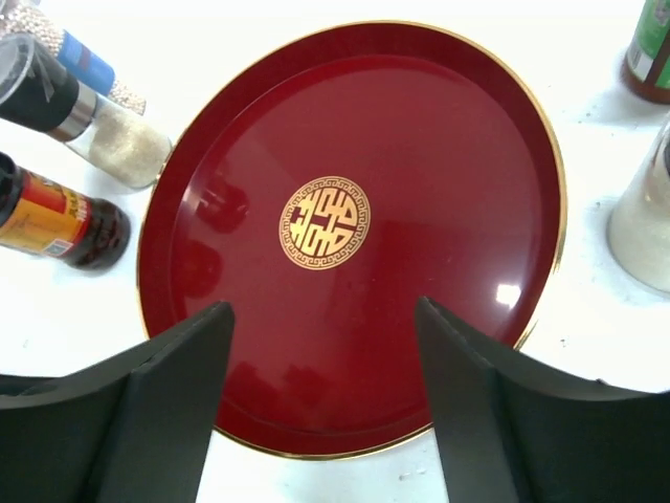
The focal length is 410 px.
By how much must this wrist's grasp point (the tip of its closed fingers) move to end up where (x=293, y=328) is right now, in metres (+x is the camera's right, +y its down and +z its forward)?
(-0.024, 0.030, 0.128)

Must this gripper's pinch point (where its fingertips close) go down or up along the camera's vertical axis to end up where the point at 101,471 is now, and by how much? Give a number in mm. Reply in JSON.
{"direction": "down", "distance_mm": 17}

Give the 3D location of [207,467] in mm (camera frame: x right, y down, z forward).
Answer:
(-87, 144, 276)

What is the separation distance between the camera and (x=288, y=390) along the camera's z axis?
0.871 ft

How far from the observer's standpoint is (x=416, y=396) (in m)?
0.233

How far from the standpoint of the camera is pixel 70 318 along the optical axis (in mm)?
368

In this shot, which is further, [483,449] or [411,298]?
[411,298]

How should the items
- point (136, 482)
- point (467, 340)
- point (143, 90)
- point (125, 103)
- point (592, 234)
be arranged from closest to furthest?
point (136, 482)
point (467, 340)
point (592, 234)
point (125, 103)
point (143, 90)

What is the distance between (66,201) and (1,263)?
0.623 feet

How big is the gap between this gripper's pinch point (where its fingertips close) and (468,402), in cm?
7.0

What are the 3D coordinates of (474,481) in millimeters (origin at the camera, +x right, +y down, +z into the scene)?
(29, 48, 87)

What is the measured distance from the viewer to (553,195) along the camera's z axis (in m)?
0.221

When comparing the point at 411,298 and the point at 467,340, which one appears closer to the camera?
the point at 467,340

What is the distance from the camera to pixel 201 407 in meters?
0.115

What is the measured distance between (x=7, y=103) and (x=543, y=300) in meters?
0.350

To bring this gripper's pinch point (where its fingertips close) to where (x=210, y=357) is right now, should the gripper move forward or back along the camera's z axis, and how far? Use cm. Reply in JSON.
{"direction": "back", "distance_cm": 2.5}

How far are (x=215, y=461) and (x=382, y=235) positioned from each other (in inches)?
7.43

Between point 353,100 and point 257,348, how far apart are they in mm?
196

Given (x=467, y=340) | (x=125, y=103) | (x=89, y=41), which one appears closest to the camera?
(x=467, y=340)

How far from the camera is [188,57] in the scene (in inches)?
16.29

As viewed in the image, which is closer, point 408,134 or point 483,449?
point 483,449

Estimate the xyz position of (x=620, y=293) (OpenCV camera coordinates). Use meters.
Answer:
(0.148, 0.020, 0.213)

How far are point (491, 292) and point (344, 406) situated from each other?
0.358ft

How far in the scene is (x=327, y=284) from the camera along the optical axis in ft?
0.907

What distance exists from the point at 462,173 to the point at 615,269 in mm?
101

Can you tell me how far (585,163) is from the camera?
238mm

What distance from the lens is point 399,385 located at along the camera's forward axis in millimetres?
239
